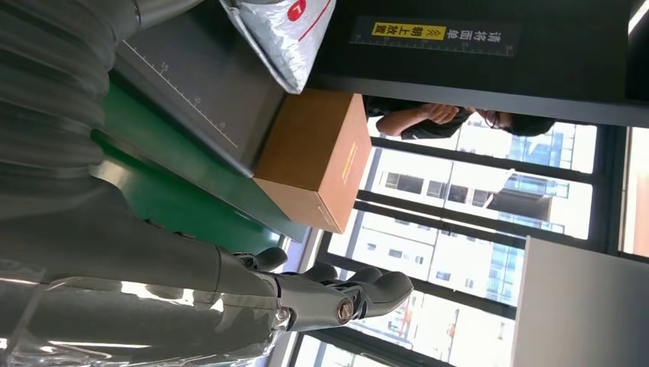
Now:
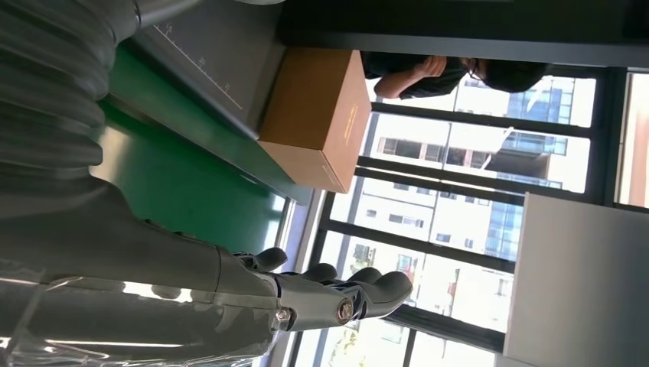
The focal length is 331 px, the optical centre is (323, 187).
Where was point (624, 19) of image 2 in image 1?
[627, 81]
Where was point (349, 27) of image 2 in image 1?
[351, 71]
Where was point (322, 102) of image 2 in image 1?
[321, 142]
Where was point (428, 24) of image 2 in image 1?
[430, 73]
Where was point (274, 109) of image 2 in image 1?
[271, 147]
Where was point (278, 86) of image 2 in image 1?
[278, 124]
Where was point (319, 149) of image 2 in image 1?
[315, 190]
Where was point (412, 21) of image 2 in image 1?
[414, 69]
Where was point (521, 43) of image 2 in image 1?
[524, 98]
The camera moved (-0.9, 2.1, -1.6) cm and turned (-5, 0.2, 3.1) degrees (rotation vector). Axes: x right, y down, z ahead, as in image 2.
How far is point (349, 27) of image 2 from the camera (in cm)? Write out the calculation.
In image 1: (351, 71)
Lens distortion: small
With the camera's turn undone = (351, 71) rotated by (5, -0.2, -3.1) degrees = (343, 36)
Shift in y = 36 - 27 = 9 px, too small to triangulate
Estimated depth ≈ 45.6 cm
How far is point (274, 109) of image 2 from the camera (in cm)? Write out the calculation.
In image 1: (271, 147)
Lens distortion: small
With the camera's turn undone = (271, 147) rotated by (5, -0.2, -3.1) degrees = (266, 120)
Shift in y = 120 - 109 = 11 px
Pixels from centre = 120 - 187 = -67 px
Depth = (focal length * move down - pixels from centre * move ahead) / shift = (331 * 2.1 - (-67) * (-1.6)) / 11 = (695.1 - 107.2) / 11 = 587.9 / 11 = 53.4 cm
